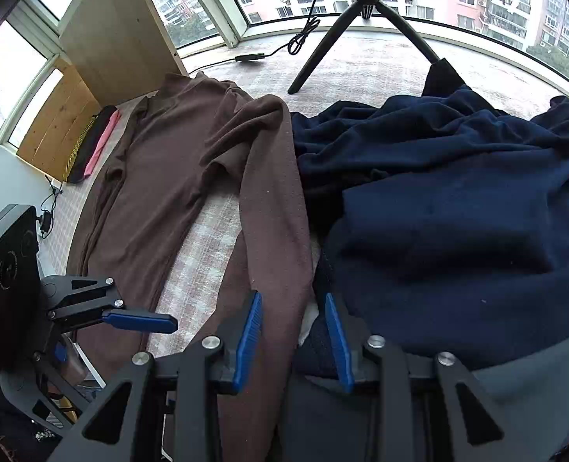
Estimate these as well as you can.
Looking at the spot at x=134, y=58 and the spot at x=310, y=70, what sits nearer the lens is the spot at x=310, y=70.
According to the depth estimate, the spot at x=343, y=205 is 15 centimetres from the camera.
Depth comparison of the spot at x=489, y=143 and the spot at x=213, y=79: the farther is the spot at x=213, y=79.
